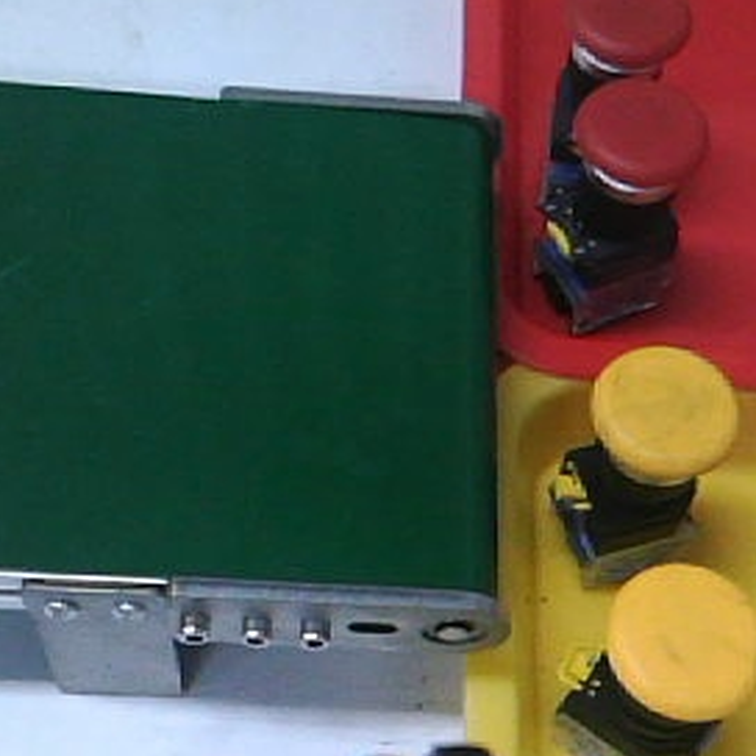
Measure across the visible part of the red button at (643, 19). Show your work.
Physical size ≈ 3.6 cm
Endpoints: (568, 19), (690, 19)
Apparent size = 690 − 568 = 122 px
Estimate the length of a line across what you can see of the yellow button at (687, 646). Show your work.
Physical size ≈ 3.7 cm
Endpoints: (687, 565), (687, 721)
Apparent size = 721 − 565 = 156 px
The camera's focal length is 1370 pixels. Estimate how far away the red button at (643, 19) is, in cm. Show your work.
Distance from the camera = focal length × physical size ÷ apparent size = 1370 × 3.6 ÷ 122 = 40.4 cm
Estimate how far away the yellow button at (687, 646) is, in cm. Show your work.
Distance from the camera = focal length × physical size ÷ apparent size = 1370 × 3.7 ÷ 156 = 32.5 cm
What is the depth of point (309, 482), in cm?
33.2
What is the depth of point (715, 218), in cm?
46.4
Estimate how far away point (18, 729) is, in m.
0.369
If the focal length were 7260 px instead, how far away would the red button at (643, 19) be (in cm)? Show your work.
Distance from the camera = focal length × physical size ÷ apparent size = 7260 × 3.6 ÷ 122 = 214.2 cm
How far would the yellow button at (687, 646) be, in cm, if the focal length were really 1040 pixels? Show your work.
Distance from the camera = focal length × physical size ÷ apparent size = 1040 × 3.7 ÷ 156 = 24.7 cm
